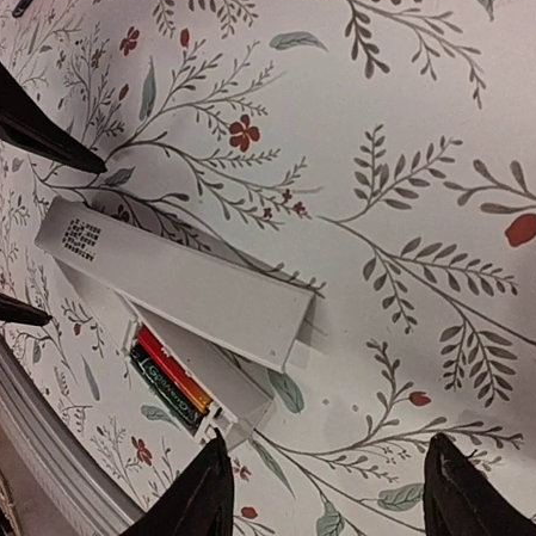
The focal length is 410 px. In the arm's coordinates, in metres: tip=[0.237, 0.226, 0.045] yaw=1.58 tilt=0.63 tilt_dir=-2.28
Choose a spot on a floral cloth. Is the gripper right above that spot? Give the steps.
Floral cloth: pixel (451, 148)
Going straight down, the gripper lands at: (381, 401)
Gap right in the picture ≈ 0.023 m
Gap up in the picture ≈ 0.078 m
Picture right, in the arm's axes = (cos(yaw), sin(yaw)) = (cos(1.58), sin(1.58)) = (-0.009, 1.000)
Picture up, in the arm's axes = (-sin(yaw), cos(yaw)) = (-1.000, -0.009)
Move = gap right × picture right + gap up × picture up = 0.023 × (-0.009, 1.000) + 0.078 × (-1.000, -0.009) = (-0.078, 0.022) m
New position = tip + move = (0.237, 0.226) + (-0.078, 0.022) = (0.159, 0.248) m
Length of the move = √((-0.078)² + 0.022²) = 0.081 m
Lined up (within 0.02 m)? 0.081 ≥ 0.02, so no
